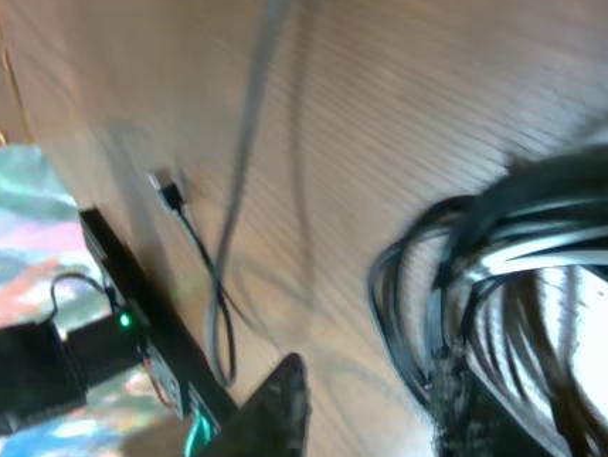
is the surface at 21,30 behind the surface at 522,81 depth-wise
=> yes
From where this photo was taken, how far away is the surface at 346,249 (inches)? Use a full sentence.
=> The distance between the lens and the surface at 346,249 is 8.1 inches.
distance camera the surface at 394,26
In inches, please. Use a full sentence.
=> Along the camera's viewing axis, the surface at 394,26 is 5.7 inches out.
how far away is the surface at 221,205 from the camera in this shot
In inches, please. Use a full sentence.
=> From the lens, the surface at 221,205 is about 11.8 inches away.
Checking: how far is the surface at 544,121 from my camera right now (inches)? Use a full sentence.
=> Seen from the camera, the surface at 544,121 lies at a depth of 4.5 inches.
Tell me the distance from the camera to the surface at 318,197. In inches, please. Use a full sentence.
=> Along the camera's viewing axis, the surface at 318,197 is 8.3 inches out.
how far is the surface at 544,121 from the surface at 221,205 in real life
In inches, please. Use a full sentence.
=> The vector from the surface at 221,205 to the surface at 544,121 has a length of 8.5 inches.
